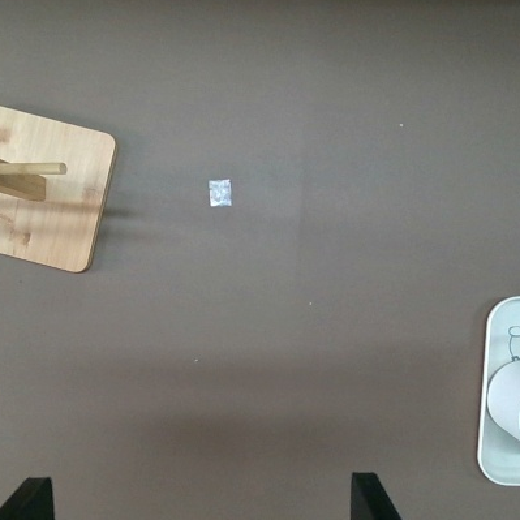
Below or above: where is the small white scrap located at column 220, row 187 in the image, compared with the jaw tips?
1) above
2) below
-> 1)
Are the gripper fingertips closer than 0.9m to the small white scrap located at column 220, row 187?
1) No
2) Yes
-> 2)
